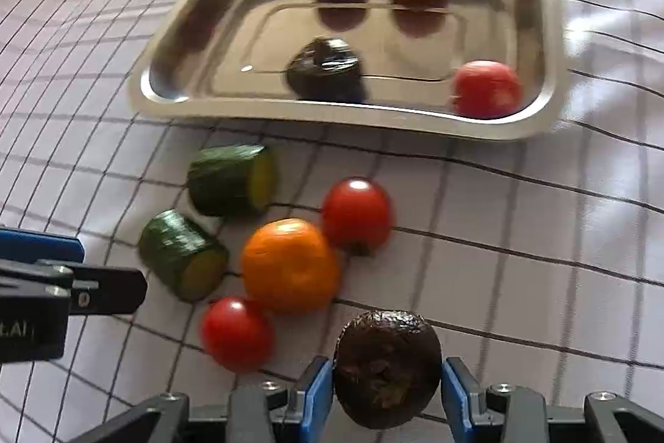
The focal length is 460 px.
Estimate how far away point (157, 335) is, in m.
0.212
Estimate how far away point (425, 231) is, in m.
0.219
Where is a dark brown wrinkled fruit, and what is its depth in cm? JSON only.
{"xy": [386, 375], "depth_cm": 13.9}
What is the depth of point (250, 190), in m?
0.203
